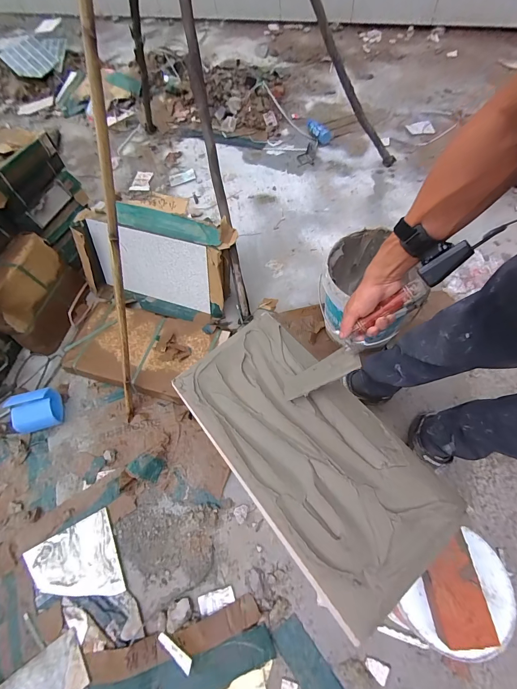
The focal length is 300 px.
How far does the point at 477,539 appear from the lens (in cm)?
66.2

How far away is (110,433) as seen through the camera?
113.1 cm

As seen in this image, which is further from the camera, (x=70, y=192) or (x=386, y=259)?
(x=70, y=192)

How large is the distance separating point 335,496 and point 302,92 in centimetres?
248.2

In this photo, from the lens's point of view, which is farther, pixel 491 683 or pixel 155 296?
pixel 155 296

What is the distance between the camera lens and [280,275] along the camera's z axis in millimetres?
1452

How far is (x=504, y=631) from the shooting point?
1.952 ft

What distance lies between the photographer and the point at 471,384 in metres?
1.07

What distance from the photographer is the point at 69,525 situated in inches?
39.22

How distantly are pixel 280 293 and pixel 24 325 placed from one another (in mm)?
1035

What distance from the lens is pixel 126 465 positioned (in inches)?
42.04

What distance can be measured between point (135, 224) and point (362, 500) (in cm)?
121.7

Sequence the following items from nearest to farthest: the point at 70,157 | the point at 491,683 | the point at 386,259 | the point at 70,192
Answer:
the point at 386,259 → the point at 491,683 → the point at 70,192 → the point at 70,157

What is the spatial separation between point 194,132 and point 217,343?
1.57 m

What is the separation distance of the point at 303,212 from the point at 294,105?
956 mm

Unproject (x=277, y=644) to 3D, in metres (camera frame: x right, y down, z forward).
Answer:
(0.053, 0.842, 0.847)

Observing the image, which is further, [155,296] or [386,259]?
[155,296]

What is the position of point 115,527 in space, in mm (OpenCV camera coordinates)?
(-468, 602, 989)

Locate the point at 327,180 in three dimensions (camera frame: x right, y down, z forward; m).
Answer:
(0.388, -0.926, 1.701)

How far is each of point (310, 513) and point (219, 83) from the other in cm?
238.9

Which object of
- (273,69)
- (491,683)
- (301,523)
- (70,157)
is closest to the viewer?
(301,523)

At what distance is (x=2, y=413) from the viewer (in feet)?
3.83

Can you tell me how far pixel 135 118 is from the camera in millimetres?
2023
